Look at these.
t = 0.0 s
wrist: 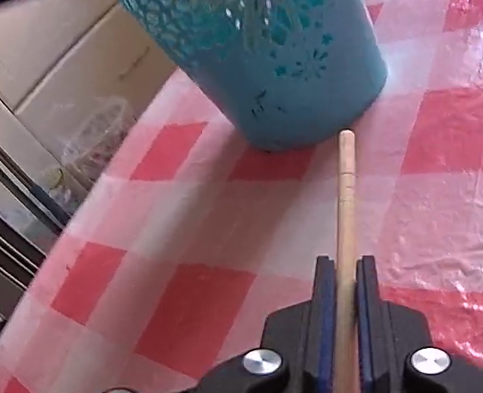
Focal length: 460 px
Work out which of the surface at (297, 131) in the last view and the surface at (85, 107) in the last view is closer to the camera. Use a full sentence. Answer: Pretty sure it's the surface at (297, 131) in the last view.
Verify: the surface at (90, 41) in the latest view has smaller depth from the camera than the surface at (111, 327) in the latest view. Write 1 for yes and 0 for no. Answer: 0
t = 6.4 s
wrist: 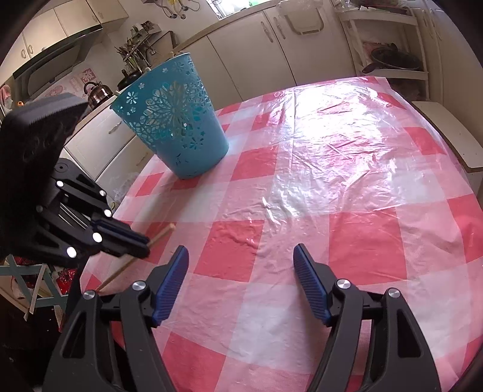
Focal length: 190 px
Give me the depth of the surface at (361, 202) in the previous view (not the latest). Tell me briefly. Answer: 205 mm or so.
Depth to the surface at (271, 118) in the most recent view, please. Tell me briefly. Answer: About 288 mm.
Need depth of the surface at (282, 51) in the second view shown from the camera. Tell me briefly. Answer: About 754 mm.
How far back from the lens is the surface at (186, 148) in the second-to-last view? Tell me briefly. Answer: It's roughly 334 mm from the lens.
